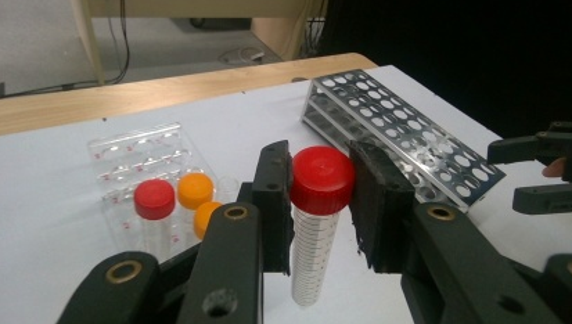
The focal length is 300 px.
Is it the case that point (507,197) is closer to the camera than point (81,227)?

No

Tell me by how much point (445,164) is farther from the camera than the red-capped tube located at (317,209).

About 23.4cm

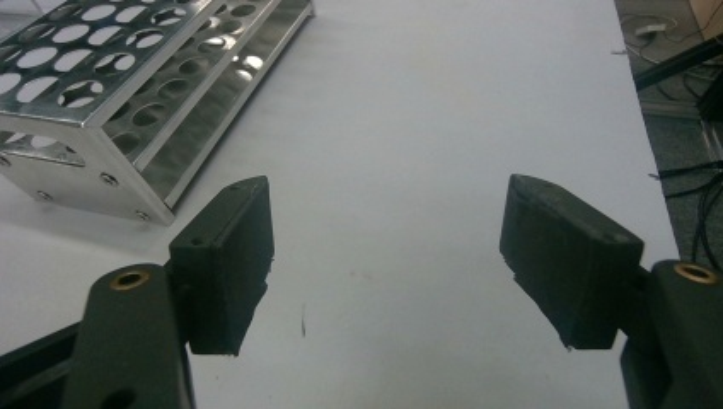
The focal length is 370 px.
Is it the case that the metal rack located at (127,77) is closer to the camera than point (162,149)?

Yes

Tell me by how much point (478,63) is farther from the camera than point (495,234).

About 9.1cm

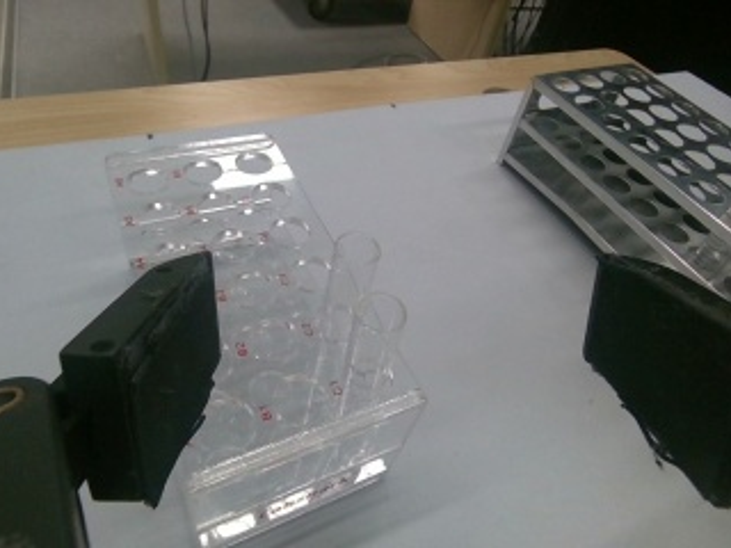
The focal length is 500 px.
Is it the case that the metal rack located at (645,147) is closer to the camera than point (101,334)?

No

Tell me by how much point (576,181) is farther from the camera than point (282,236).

About 13.7cm

